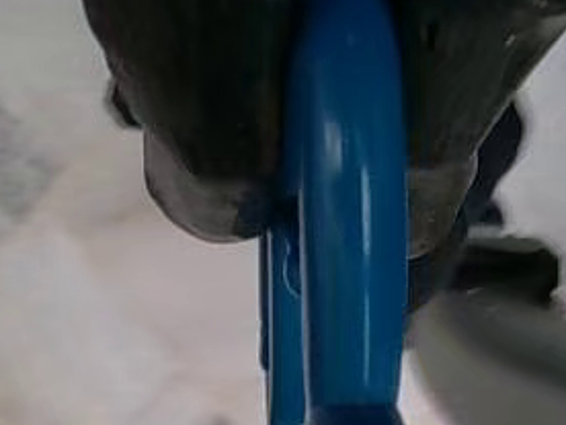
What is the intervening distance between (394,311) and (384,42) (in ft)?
0.071

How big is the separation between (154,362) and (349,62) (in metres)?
0.772

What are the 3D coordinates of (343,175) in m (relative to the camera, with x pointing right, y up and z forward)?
(0.005, 0.003, 0.064)

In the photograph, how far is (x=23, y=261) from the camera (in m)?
0.787

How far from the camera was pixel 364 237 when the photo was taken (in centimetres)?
6.6

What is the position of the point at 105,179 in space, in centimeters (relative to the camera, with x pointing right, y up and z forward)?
(-17.0, 3.1, 78.9)

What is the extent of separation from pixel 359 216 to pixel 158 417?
79.2 cm

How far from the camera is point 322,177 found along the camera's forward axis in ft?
0.213

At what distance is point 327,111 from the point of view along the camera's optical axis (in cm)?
6.3

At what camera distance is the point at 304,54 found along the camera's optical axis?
6.4 cm

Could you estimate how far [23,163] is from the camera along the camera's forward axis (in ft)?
2.526

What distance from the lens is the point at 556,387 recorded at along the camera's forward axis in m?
0.293

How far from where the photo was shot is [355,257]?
0.066 meters
